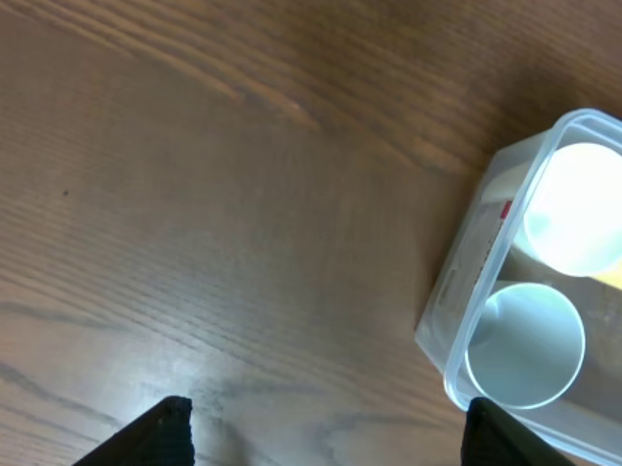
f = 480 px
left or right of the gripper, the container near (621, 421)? right
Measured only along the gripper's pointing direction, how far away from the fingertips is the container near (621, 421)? approx. 8.8 in
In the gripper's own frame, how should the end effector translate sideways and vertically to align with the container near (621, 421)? 9.9 in right and 9.0 in down
